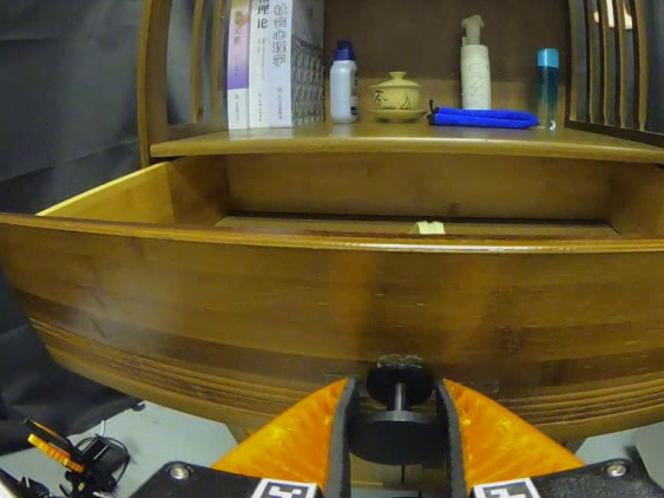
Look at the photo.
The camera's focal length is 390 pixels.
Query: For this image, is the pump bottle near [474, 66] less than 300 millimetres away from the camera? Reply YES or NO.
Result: NO.
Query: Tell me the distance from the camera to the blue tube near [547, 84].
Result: 455 millimetres.
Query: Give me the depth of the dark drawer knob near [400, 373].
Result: 142 millimetres.
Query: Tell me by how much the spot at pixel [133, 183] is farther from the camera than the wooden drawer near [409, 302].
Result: 165 millimetres.
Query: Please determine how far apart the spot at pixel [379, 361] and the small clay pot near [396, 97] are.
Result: 453 millimetres.
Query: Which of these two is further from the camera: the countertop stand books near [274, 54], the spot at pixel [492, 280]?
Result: The countertop stand books near [274, 54].
